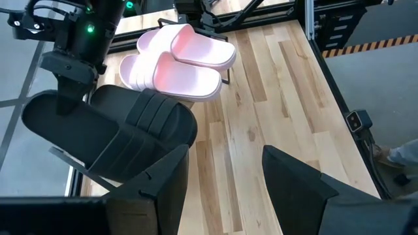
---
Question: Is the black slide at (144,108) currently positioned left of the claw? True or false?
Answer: true

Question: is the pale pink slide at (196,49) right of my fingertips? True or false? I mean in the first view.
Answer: false

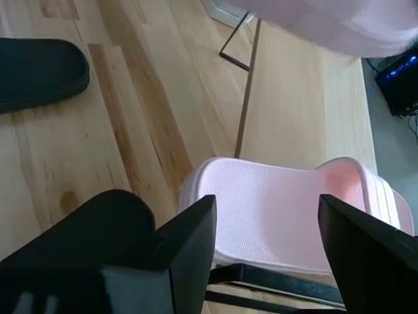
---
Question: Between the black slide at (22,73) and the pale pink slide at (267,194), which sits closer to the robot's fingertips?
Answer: the pale pink slide

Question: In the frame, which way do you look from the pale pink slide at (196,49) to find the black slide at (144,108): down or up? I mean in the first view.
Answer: down

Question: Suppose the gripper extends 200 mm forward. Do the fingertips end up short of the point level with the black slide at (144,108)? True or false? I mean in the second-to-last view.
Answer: true

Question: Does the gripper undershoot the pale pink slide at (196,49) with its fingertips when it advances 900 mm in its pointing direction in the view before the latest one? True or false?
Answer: false

